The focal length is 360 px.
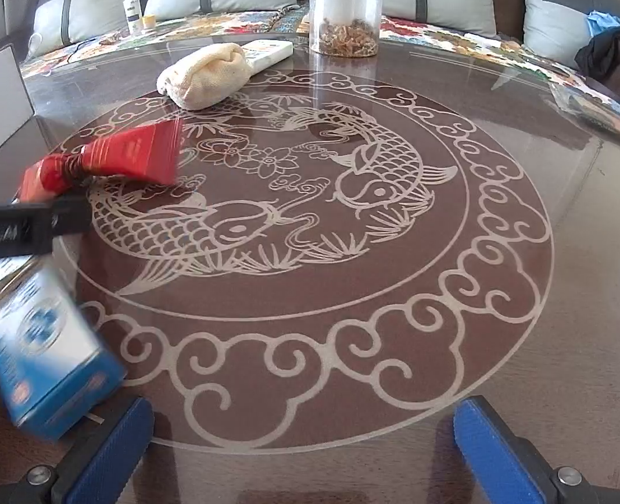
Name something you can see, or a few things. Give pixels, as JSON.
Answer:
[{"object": "brown patterned glass-topped table", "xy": [586, 303]}]

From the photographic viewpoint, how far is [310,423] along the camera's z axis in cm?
10.7

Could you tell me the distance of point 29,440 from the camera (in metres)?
0.09

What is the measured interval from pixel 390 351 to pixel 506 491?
68mm

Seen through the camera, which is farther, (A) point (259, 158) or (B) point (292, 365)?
(A) point (259, 158)

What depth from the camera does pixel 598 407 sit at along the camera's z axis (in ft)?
0.34

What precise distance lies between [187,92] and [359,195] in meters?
0.15

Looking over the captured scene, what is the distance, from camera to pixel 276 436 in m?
0.10

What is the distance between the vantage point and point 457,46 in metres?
0.74

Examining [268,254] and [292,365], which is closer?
[292,365]

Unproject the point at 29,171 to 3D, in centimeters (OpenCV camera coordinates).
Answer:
(-18.0, -5.9, 17.7)

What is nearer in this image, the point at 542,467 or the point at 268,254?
the point at 542,467

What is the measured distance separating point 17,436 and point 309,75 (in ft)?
1.14

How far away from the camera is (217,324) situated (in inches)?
5.20

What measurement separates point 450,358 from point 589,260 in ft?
0.40

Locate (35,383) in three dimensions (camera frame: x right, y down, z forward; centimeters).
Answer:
(-9.2, 4.1, 8.8)

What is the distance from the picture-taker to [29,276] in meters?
0.12

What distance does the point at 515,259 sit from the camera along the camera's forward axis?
0.16m
